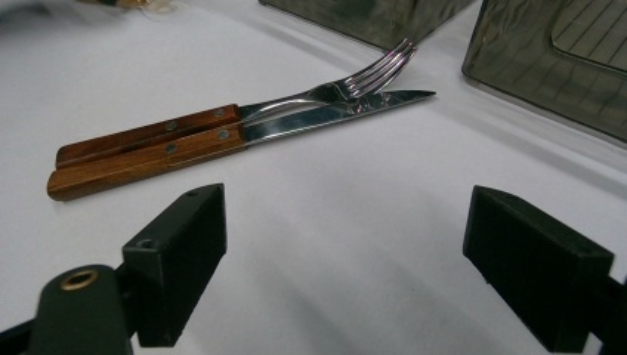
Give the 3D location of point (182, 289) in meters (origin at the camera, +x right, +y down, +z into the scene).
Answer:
(-0.028, 0.024, 0.068)

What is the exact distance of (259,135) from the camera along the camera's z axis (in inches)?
6.54

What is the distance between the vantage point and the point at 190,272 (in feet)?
0.24

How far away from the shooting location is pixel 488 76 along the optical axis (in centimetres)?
17.4

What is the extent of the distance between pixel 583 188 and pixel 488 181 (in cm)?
3.8

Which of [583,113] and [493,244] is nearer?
[493,244]

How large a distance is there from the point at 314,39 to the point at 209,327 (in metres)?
0.19

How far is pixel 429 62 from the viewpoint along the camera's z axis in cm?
19.9

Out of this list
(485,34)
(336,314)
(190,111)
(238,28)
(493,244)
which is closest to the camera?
(493,244)

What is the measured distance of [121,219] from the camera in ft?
0.49

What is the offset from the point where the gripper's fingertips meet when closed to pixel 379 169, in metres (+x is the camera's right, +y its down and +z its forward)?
(0.023, -0.013, 0.040)

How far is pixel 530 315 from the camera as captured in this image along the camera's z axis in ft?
0.24

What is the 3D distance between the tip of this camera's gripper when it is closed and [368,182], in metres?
0.04

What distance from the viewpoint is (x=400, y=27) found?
19.3 cm

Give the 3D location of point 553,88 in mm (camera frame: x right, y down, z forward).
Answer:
(117, -44, 155)

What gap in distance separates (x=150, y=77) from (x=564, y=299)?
24.4 centimetres

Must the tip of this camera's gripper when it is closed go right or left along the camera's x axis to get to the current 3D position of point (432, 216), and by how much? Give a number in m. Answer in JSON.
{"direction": "right", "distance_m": 0.042}

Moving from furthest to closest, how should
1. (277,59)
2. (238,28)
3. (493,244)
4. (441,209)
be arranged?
(238,28) > (277,59) > (441,209) > (493,244)

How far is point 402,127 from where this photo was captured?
0.17 metres

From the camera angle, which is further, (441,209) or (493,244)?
(441,209)

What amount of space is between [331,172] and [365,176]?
16 millimetres

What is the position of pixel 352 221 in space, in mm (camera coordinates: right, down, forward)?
(17, 18, 137)

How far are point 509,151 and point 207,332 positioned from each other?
0.502ft

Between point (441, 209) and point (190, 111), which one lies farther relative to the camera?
point (190, 111)

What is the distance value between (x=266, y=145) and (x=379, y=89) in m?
0.07

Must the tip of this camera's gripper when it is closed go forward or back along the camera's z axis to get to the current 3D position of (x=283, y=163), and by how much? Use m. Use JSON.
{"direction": "forward", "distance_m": 0.048}

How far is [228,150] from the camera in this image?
0.16 metres
